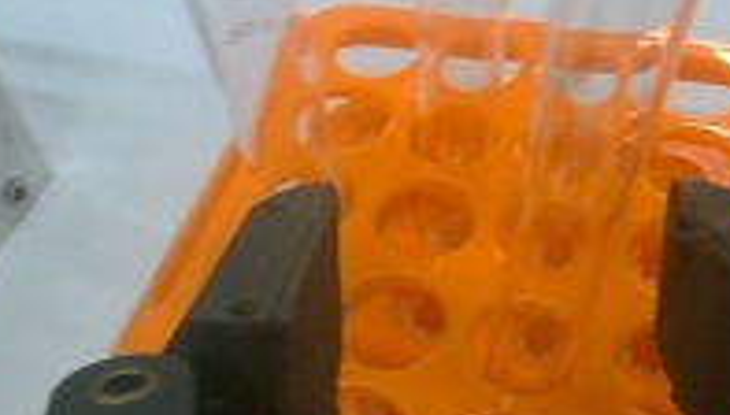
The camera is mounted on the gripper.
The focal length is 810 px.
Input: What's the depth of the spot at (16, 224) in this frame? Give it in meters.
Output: 0.22
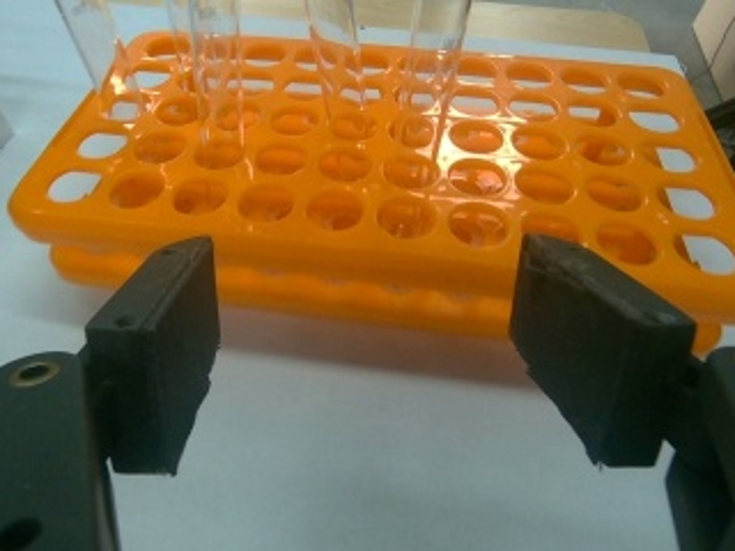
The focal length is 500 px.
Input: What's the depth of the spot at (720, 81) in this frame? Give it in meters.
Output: 1.59
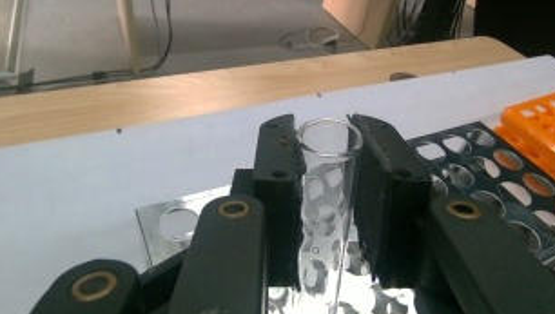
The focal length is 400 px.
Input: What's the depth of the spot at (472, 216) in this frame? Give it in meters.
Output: 0.07
